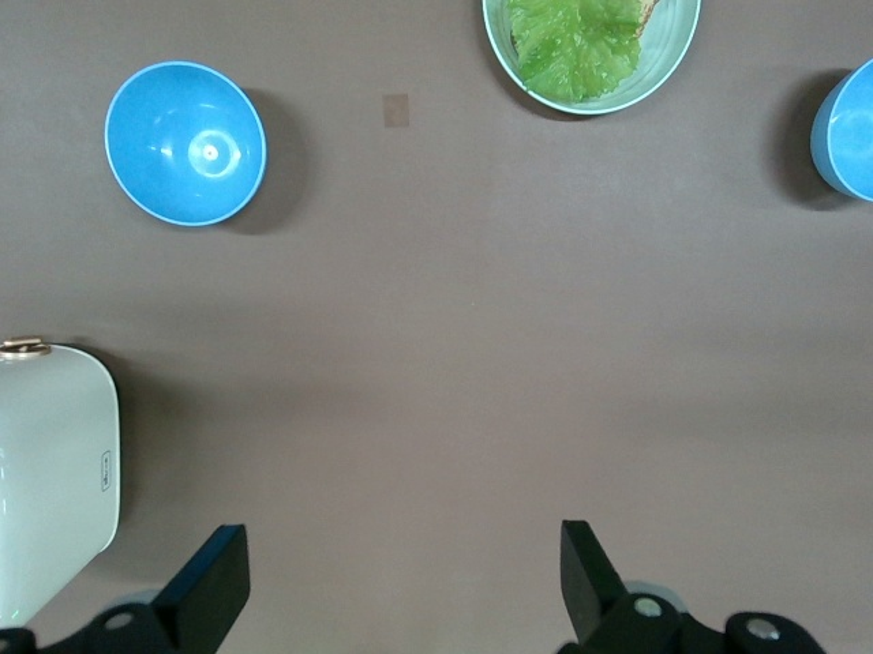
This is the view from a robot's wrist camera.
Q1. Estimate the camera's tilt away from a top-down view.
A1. 11°

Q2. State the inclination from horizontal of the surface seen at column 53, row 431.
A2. 87°

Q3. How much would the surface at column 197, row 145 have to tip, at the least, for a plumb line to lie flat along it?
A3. 84°

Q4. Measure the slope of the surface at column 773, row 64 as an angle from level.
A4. 0°

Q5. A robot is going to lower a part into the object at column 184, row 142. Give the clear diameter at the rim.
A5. 12.5 cm

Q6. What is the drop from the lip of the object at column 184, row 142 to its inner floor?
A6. 4.5 cm

